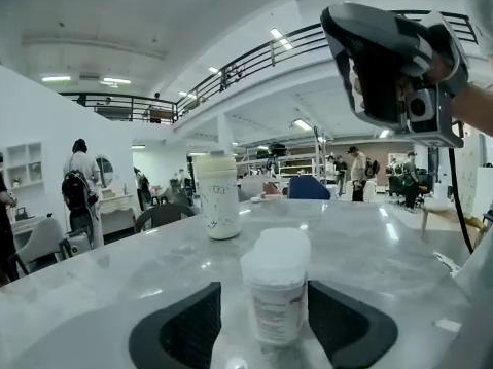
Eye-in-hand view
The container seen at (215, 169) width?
roughly 8cm

